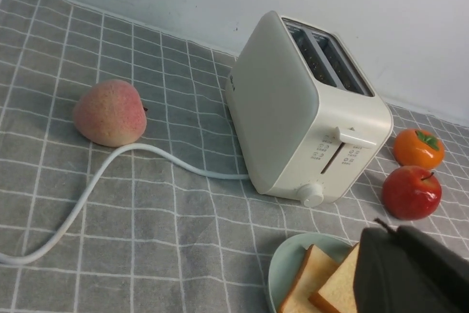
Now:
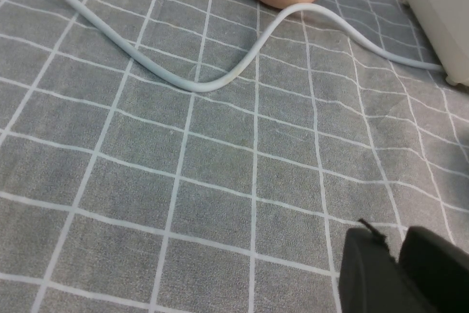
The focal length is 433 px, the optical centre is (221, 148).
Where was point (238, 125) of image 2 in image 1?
[61, 289]
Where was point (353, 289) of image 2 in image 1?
on the gripper
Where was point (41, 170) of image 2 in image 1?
out of view
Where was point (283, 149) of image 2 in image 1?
[102, 300]
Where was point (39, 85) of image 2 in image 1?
out of view
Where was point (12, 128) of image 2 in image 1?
out of view
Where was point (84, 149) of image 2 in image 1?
out of view
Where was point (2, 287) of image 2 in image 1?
out of view
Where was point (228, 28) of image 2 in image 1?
[61, 176]
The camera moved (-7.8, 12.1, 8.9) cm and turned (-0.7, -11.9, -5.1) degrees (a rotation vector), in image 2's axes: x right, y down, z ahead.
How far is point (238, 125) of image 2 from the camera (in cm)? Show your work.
Match in image 1: (61, 289)
Lens distortion: small
With the camera's turn undone = (61, 289) rotated by (0.7, 11.9, 5.1) degrees = (147, 266)
Parallax in y = 266 - 125 = 141 px
Pixels from centre = 266 - 148 = 118 px
Depth = (focal length * move down - pixels from centre * move ahead) / parallax = (433 * 12.1 - 118 * 8.9) / 141 = (5239.3 - 1050.2) / 141 = 4189.1 / 141 = 29.7 cm
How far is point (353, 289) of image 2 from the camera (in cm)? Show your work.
Match in image 1: it moves with the camera, so can't triangulate
Depth: about 9.2 cm
